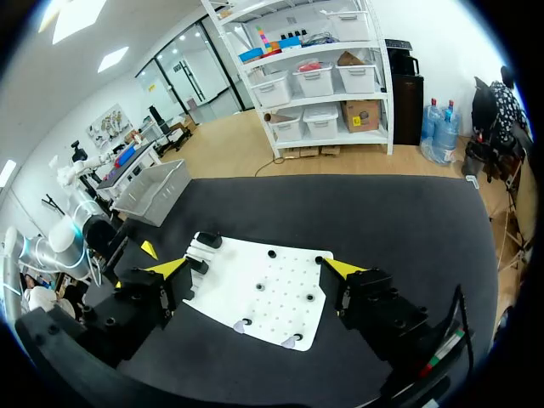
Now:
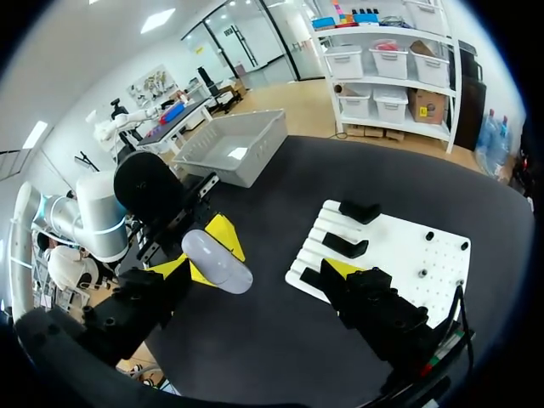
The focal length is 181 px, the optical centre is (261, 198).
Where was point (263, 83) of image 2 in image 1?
[211, 117]
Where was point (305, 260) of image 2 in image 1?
hidden
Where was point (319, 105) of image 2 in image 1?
[259, 133]
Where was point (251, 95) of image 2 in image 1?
[200, 130]
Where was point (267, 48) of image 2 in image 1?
[212, 82]
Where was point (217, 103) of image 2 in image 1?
[168, 141]
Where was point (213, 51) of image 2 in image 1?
[164, 88]
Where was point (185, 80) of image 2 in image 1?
[140, 118]
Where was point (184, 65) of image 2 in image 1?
[138, 103]
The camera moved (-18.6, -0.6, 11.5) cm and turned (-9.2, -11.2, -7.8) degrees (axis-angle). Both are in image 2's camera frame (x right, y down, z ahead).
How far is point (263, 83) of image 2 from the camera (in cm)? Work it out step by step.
Same point in image 1: (211, 117)
Lens distortion: too large to triangulate
Estimated depth ≈ 353.9 cm
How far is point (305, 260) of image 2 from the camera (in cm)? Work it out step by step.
Same point in image 1: hidden, so can't triangulate
Estimated depth ≈ 25.6 cm
